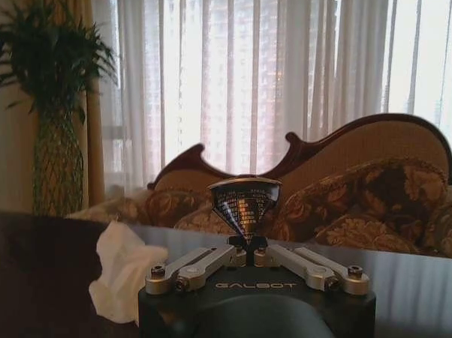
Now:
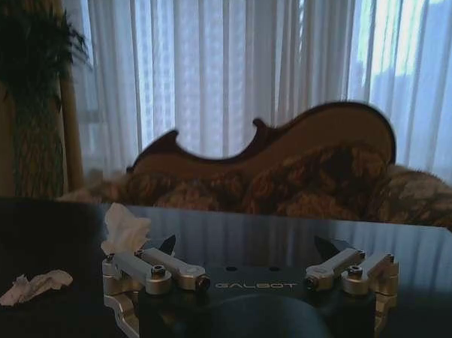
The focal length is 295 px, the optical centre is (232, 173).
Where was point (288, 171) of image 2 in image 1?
[328, 191]
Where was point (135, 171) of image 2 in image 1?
[156, 188]
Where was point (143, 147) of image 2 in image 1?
[166, 162]
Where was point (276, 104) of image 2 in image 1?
[309, 119]
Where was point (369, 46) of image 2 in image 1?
[414, 55]
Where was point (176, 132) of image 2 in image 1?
[201, 146]
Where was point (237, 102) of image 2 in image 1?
[267, 116]
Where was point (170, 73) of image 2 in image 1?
[196, 87]
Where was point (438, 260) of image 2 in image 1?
out of view
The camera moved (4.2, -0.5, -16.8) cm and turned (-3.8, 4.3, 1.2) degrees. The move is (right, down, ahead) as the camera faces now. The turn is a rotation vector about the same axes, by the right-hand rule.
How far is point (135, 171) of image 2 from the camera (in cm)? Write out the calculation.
In image 1: (156, 188)
Lens distortion: small
Without the rotation = (156, 188) rotated by (3.8, -4.3, -1.2) degrees = (132, 170)
Shift in x = 132 - 135 = -3 px, too small to triangulate
Depth by eye ≈ 193.7 cm
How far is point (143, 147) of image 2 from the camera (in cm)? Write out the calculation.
In image 1: (166, 162)
Lens distortion: small
Without the rotation = (166, 162) rotated by (3.8, -4.3, -1.2) degrees = (142, 144)
Shift in y = 144 - 147 = -3 px, too small to triangulate
Depth by eye ≈ 254.5 cm
